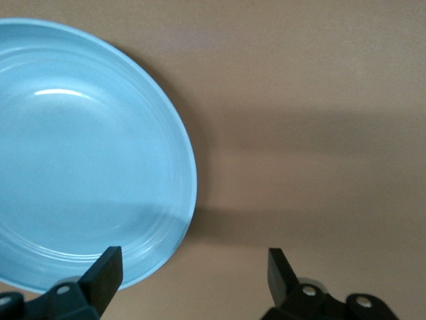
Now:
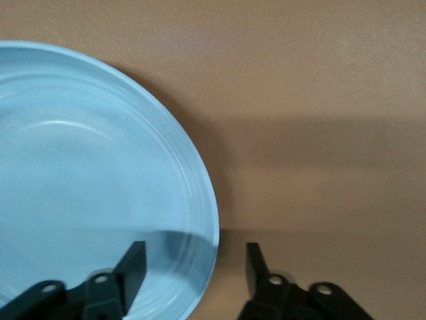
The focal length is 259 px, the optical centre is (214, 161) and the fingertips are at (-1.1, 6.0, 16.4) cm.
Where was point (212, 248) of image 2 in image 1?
[184, 223]
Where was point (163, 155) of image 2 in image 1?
[157, 133]
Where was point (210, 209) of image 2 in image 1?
[190, 187]
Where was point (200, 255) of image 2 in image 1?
[174, 226]
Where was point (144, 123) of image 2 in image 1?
[141, 100]
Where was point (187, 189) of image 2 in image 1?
[174, 168]
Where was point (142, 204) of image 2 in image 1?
[132, 178]
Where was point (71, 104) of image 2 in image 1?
[73, 76]
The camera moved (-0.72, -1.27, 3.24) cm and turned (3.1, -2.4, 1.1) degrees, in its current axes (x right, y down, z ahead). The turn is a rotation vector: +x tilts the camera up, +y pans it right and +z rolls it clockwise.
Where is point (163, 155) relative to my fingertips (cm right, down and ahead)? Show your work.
In image 1: (157, 133)
Lens distortion: small
Corrected for the turn = (157, 133) rotated by (-3.1, 2.4, -1.1) degrees = (168, 148)
Parallax in y = 148 - 155 = -7 px, too small to triangulate
Depth by eye: about 15.1 cm
Right of the camera = (x - centre x) * depth / focal length = (163 - 214) * 15.1 / 259 = -3.0 cm
Down from the camera = (y - centre y) * depth / focal length = (155 - 161) * 15.1 / 259 = -0.3 cm
From the fingertips = (right, down, depth) - fingertips = (-3.0, -0.3, 15.1) - (-1.1, 6.0, 16.4) = (-1.9, -6.3, -1.3) cm
Between the fingers? no
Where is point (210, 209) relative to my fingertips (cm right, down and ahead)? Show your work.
In image 1: (190, 187)
Lens distortion: small
Corrected for the turn = (190, 187) rotated by (-3.1, 2.4, -1.1) degrees = (201, 202)
Parallax in x = 201 - 210 = -9 px, too small to triangulate
Depth by eye: about 14.6 cm
Right of the camera = (x - centre x) * depth / focal length = (210 - 214) * 14.6 / 259 = -0.2 cm
Down from the camera = (y - centre y) * depth / focal length = (209 - 161) * 14.6 / 259 = 2.7 cm
From the fingertips = (right, down, depth) - fingertips = (-0.2, 2.7, 14.6) - (-1.1, 6.0, 16.4) = (0.9, -3.3, -1.8) cm
Between the fingers? no
